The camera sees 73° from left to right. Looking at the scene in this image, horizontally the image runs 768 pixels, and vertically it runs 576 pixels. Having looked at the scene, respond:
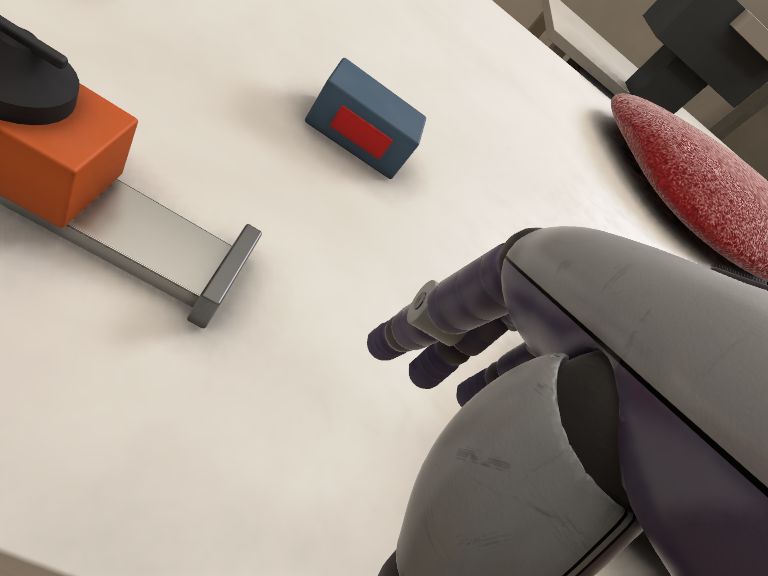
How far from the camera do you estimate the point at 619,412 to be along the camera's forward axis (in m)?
0.072

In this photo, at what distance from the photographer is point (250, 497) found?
265 mm

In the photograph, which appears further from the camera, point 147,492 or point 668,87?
point 668,87

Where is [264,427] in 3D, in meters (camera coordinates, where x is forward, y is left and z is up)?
(0.291, 0.067, -0.078)

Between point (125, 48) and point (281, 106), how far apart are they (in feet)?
0.432

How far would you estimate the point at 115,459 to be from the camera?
0.241m

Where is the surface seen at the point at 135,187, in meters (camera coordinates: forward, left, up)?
(0.336, 0.161, 0.065)

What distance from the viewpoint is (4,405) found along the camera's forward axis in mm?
229

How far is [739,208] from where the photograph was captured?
3.031 ft

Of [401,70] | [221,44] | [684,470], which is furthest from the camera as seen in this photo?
[401,70]

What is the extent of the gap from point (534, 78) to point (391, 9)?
0.361 m

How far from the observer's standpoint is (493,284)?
0.143 meters

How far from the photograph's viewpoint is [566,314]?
92mm

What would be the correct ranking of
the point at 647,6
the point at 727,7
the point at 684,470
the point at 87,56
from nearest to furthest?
the point at 684,470, the point at 87,56, the point at 727,7, the point at 647,6

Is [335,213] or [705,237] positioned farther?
[705,237]

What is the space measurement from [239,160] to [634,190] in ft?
2.620

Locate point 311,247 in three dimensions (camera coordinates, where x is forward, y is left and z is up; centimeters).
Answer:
(39.5, 5.5, 3.1)

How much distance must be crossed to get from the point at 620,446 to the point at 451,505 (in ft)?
0.094

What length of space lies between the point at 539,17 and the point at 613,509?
9.556 feet

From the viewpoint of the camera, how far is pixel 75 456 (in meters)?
0.233

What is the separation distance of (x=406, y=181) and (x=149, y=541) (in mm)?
391

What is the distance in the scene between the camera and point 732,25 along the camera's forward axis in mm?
1805

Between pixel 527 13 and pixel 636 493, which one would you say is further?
pixel 527 13
